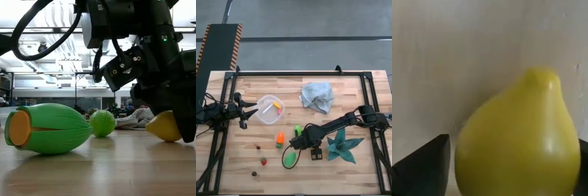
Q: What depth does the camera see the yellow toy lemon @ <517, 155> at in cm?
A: 7.5 centimeters
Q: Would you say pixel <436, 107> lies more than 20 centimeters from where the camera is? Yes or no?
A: no
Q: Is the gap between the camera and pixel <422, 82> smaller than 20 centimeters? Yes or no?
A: yes
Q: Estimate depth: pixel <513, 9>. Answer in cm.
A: 8.3 centimeters
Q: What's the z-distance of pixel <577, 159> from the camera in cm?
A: 8.2 centimeters
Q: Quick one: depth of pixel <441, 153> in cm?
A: 8.6 centimeters
